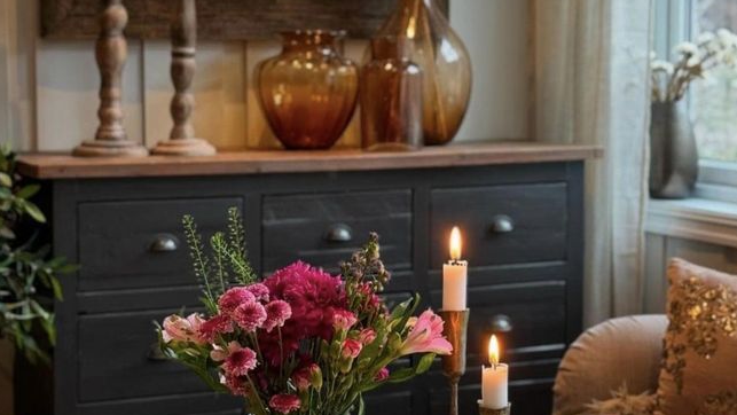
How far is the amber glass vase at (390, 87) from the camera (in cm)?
349.0
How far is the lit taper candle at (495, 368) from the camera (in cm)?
153.3
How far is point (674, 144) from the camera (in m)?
3.834
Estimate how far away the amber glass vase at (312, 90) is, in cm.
349.6
